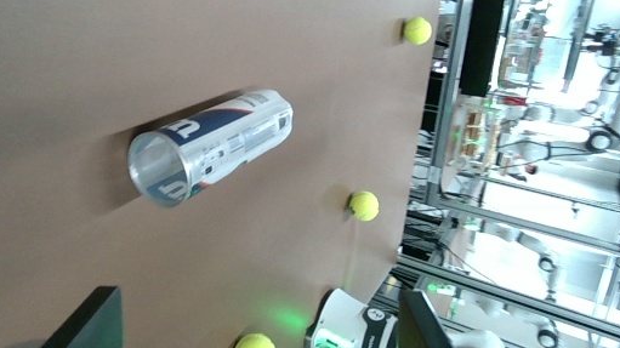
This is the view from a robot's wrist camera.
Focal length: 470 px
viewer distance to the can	45.8 centimetres
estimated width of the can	7.0 centimetres
